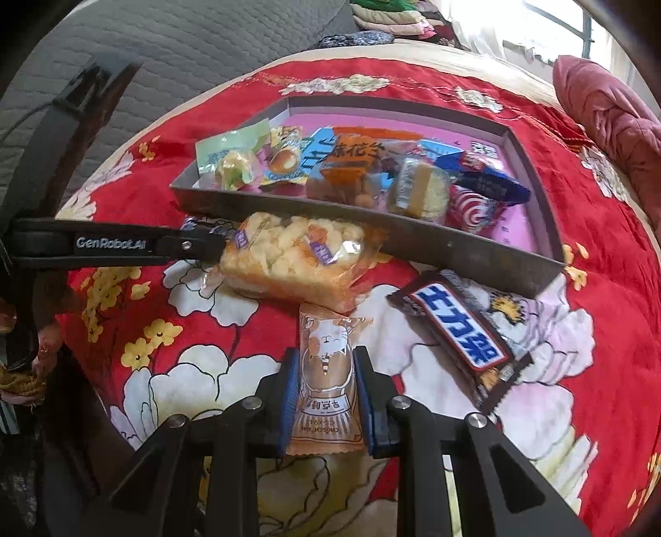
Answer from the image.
[request] Checking: how far is the point at (423,96) from the point at (379,266)?
A) 4 cm
B) 17 cm
C) 34 cm
D) 8 cm
[reply] C)
[request] distance camera the point at (423,96)
A) 41 cm
B) 29 cm
[reply] B)
[request] Which is the more distant of the point at (379,266) and the point at (241,389)?
A) the point at (379,266)
B) the point at (241,389)
[reply] A)
[request] The point at (167,178) vs the point at (502,158), which is nearer the lens?
A) the point at (167,178)
B) the point at (502,158)
[reply] B)
[request] Which of the point at (479,100) and the point at (315,400) is at the greater distance from the camera?
A) the point at (479,100)
B) the point at (315,400)
[reply] A)
[request] how far is it the point at (241,389) to the point at (502,158)
A) 21 cm
B) 32 cm
[reply] B)
[request] How far is the point at (315,400) from the point at (479,100)?
A) 51 cm
B) 219 cm
C) 105 cm
[reply] A)
